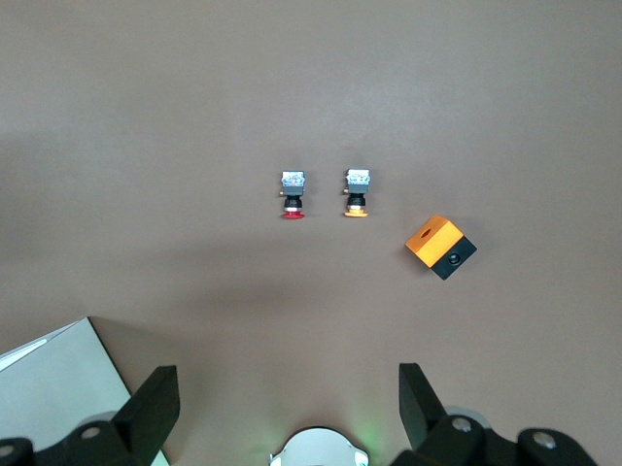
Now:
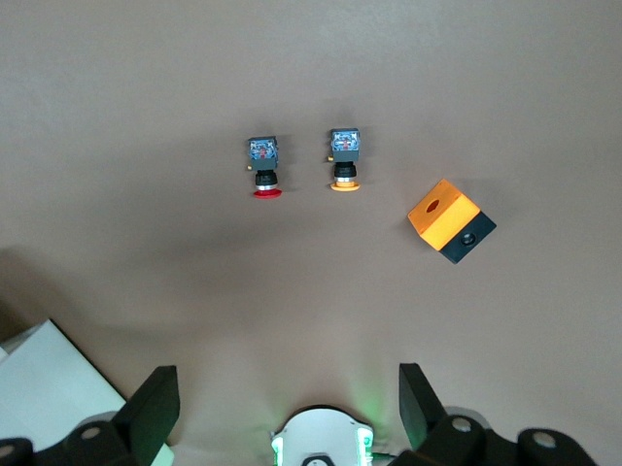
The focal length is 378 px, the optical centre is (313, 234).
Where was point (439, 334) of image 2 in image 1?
[432, 357]
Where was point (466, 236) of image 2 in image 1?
[453, 256]
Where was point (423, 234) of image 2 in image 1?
[417, 252]
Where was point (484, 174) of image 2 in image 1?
[467, 213]
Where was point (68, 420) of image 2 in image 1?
[90, 407]
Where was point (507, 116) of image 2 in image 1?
[483, 168]
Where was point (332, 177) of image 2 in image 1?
[346, 206]
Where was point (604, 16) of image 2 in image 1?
[547, 104]
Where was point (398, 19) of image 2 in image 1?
[401, 94]
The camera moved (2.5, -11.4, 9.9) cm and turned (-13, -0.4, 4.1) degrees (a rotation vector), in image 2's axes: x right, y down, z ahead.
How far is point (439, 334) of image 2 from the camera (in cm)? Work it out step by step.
Same point in image 1: (432, 357)
Lens distortion: small
Without the rotation = (432, 357) rotated by (13, 0.4, -4.1) degrees = (435, 259)
Parallax in y = 259 - 334 = -75 px
Pixels from centre = 259 - 234 = 25 px
Depth = (focal length × move down - pixels from centre × move ahead) / parallax = (378 × (-11.4) - 25 × 9.9) / (-75) = (-4309.2 - 247.5) / (-75) = -4556.7 / (-75) = 60.8 cm
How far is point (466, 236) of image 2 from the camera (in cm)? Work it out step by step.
Same point in image 1: (453, 256)
Lens distortion: small
Without the rotation = (453, 256) rotated by (13, 0.4, -4.1) degrees = (456, 159)
Parallax in y = 159 - 236 = -77 px
Pixels from centre = 159 - 234 = -75 px
Depth = (focal length × move down - pixels from centre × move ahead) / parallax = (378 × (-11.4) - (-75) × 9.9) / (-77) = (-4309.2 - (-742.5)) / (-77) = -3566.7 / (-77) = 46.3 cm
